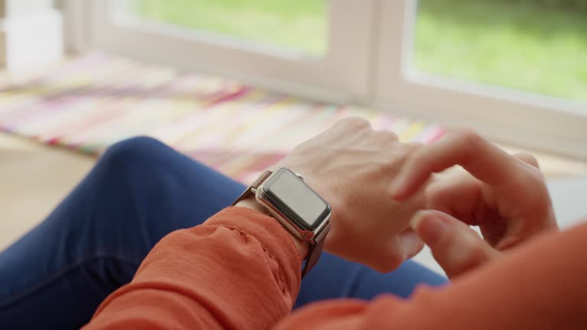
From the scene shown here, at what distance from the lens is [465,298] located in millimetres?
335

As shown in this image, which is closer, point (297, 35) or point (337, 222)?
point (337, 222)

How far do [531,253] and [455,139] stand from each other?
1.23 feet

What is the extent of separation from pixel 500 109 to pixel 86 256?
1.60 metres

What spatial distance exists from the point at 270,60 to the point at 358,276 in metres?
1.74

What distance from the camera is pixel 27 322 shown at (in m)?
1.04

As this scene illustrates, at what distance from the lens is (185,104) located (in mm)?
2551

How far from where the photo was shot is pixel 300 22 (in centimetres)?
292

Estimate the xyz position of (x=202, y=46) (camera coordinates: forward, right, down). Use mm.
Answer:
(2840, -347, -452)

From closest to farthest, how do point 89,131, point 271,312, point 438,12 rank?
point 271,312, point 89,131, point 438,12

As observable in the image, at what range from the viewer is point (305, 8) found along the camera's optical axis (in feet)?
9.87

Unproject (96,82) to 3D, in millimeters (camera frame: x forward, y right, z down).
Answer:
(2740, -722, -304)

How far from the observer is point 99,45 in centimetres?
308

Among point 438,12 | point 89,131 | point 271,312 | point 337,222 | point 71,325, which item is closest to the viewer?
point 271,312

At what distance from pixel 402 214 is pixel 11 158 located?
1.59 m

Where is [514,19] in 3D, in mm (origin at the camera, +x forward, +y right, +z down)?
(2984, 880, -581)

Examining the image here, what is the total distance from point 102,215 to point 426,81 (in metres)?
1.57

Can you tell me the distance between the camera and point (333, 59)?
2.57m

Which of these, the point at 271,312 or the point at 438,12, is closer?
the point at 271,312

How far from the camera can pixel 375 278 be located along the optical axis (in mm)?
1049

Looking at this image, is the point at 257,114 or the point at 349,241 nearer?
the point at 349,241

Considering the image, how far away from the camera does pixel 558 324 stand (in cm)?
32

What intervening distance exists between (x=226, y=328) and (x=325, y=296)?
41 centimetres
